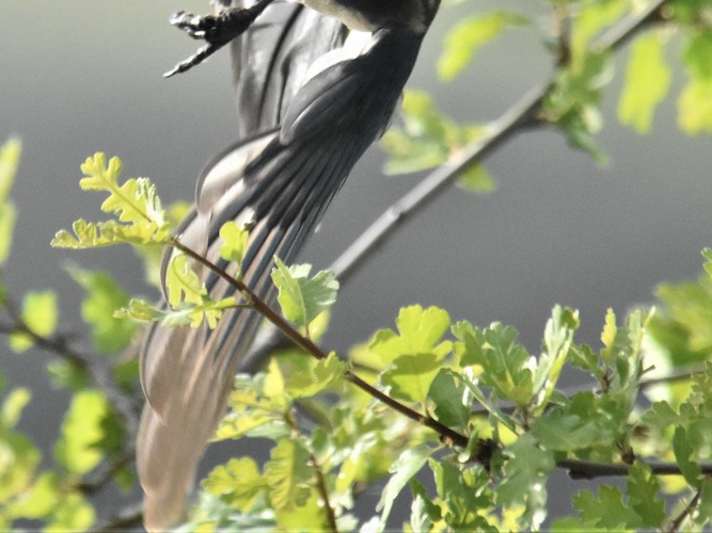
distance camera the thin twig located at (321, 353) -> Roughly 607 millimetres
